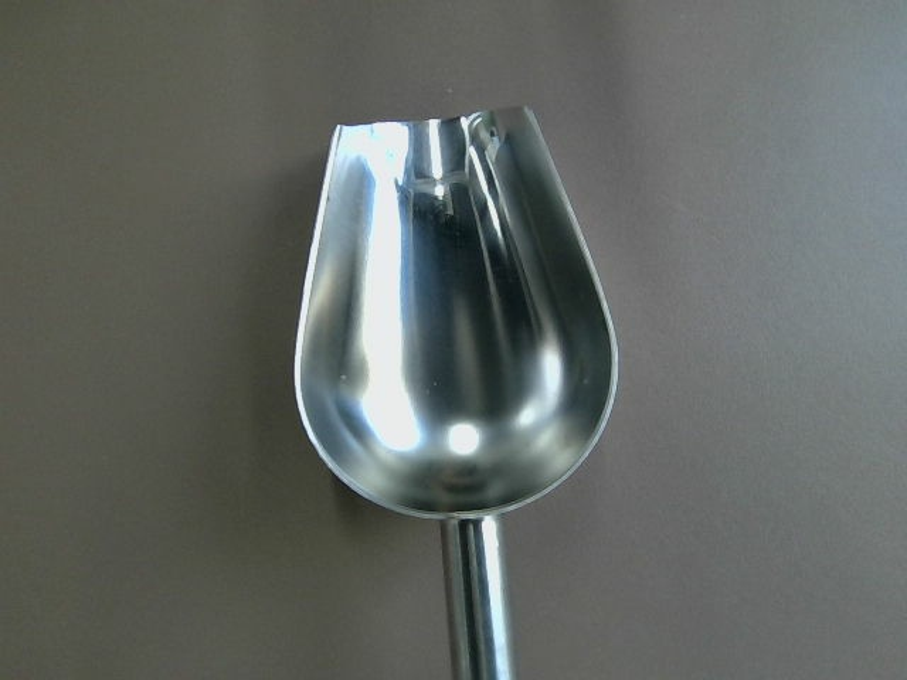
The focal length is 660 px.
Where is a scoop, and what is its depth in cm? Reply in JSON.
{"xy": [445, 251], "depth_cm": 22.9}
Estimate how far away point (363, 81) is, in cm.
25.6
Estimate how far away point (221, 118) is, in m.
0.257
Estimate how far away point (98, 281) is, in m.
0.252
